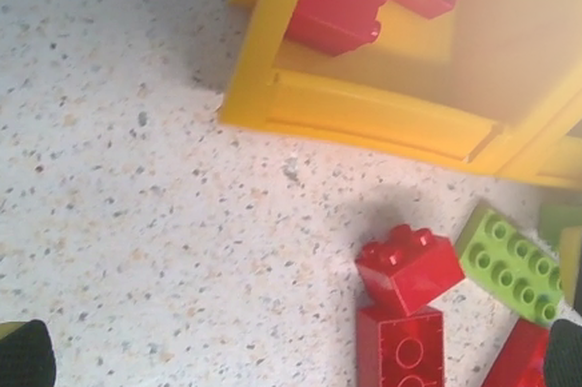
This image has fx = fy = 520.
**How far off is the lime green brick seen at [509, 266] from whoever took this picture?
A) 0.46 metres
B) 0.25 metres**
B)

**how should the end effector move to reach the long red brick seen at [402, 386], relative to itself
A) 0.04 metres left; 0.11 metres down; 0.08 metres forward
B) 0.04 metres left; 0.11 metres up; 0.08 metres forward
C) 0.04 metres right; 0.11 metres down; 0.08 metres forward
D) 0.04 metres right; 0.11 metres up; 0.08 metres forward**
C)

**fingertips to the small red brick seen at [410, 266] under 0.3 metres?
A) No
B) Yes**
B)

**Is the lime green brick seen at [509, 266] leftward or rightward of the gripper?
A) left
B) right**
B)

